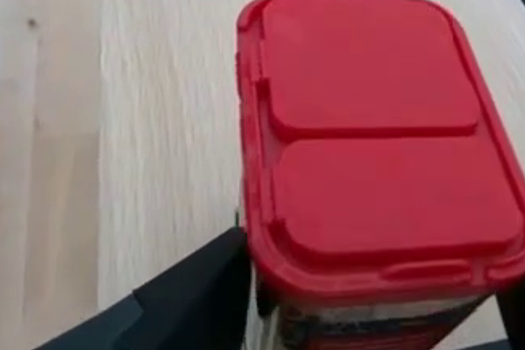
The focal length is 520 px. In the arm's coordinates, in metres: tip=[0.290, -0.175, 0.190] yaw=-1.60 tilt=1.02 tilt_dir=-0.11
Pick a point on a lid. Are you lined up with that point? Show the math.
Lid: pixel (390, 209)
Where the gripper would land if it went straight down: (375, 254)
Offset right in the image ≈ -0.006 m, ignoring height (the point only appears right of the landing spot because of the viewpoint)
Offset up in the image ≈ -0.010 m, ignoring height (the point only appears above the landing spot because of the viewpoint)
Image right, in the arm's axes = (cos(yaw), sin(yaw)) = (cos(-1.60), sin(-1.60)) = (-0.029, -1.000)
Image up, in the arm's axes = (-sin(yaw), cos(yaw)) = (1.000, -0.029)
Move = offset right * image right + offset up * image up = -0.006 * (-0.029, -1.000) + (-0.010) * (1.000, -0.029) = (-0.010, 0.006) m
Target = tip + move = (0.290, -0.175) + (-0.010, 0.006) = (0.280, -0.169) m
Length of the move = sqrt((-0.010)^2 + 0.006^2) = 0.012 m
Lined up (within 0.02 m)? 0.012 < 0.02, so yes
